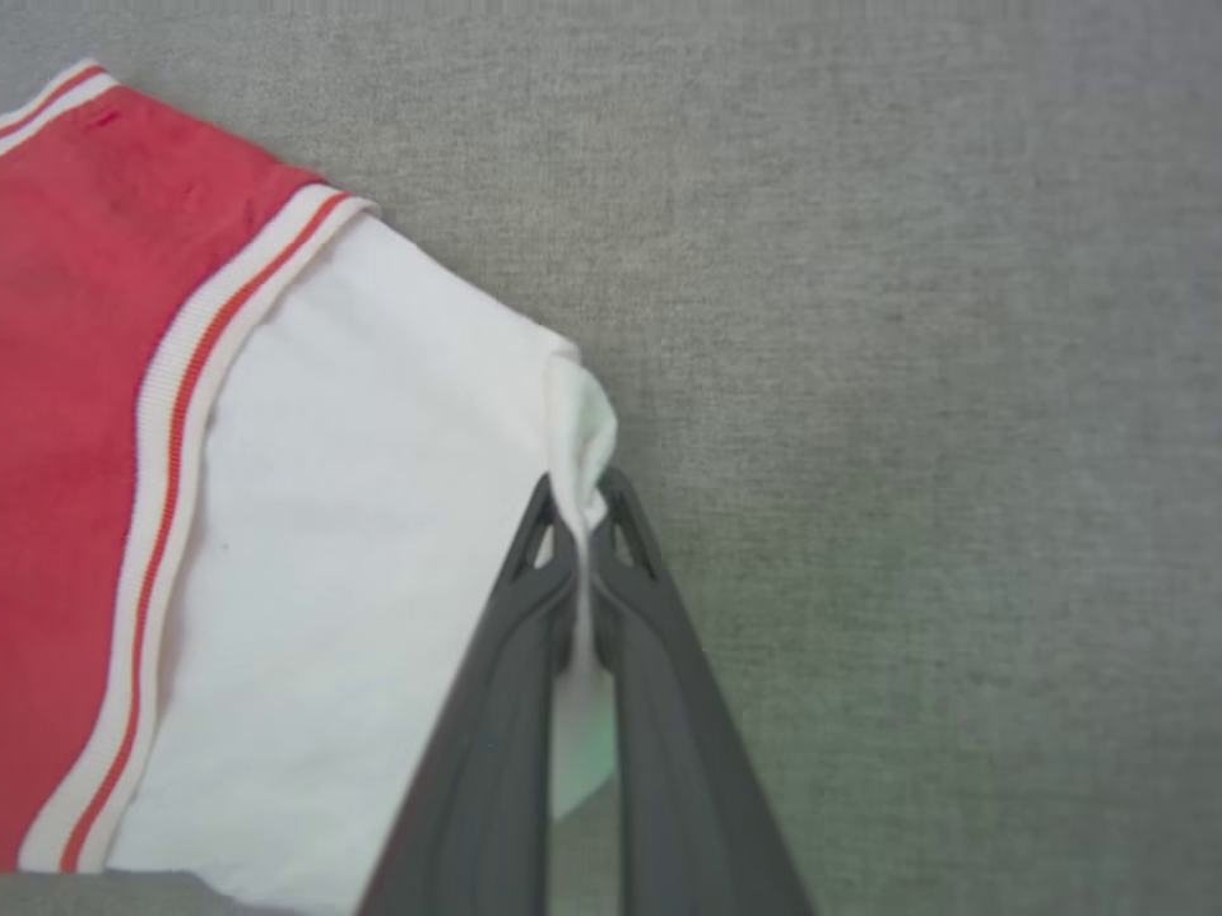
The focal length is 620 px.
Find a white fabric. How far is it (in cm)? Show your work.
Position in the image: (407, 398)
Opposite edges: (145, 869), (501, 306)
Apparent size = √((501 − 145)² + (869 − 306)²) = 666 px
True size ≈ 14.1 cm
Depth = focal length × true size / apparent size = 620 × 14.1 / 666 = 13.1 cm
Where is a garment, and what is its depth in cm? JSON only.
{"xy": [33, 261], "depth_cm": 15.5}
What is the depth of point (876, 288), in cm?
12.8
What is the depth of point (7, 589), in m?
0.139
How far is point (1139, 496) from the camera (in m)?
0.114
